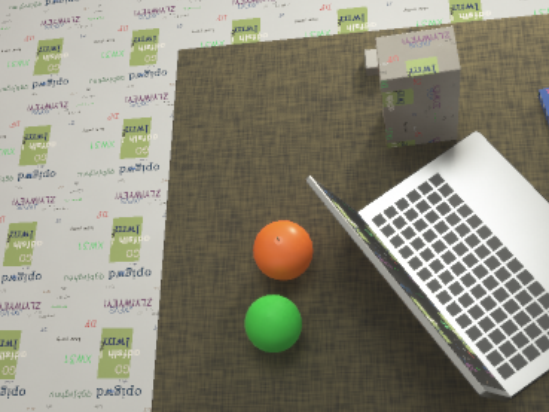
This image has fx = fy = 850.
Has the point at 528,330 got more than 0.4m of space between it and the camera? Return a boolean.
true
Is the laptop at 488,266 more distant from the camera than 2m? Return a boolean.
false
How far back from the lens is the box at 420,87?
From the lens, the box at 420,87 is about 1.055m away.
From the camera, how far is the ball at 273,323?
Seen from the camera, the ball at 273,323 lies at a depth of 1.046m.
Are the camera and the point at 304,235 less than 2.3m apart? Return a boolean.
true
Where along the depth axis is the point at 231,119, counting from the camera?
From the look of it, the point at 231,119 is 1.258m from the camera.
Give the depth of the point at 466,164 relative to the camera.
Along the camera's viewing axis, the point at 466,164 is 1.154m out.
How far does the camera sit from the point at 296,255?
The point at 296,255 lies at roughly 1.087m from the camera.
